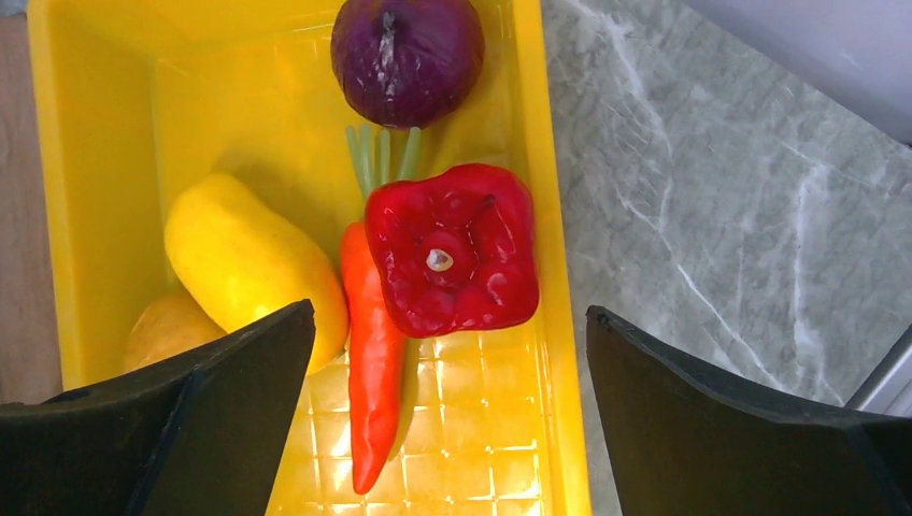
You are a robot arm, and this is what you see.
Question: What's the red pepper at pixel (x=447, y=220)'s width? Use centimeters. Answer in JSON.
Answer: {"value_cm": 6.3}

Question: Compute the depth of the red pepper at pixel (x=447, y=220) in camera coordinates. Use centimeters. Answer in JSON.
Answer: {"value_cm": 18.2}

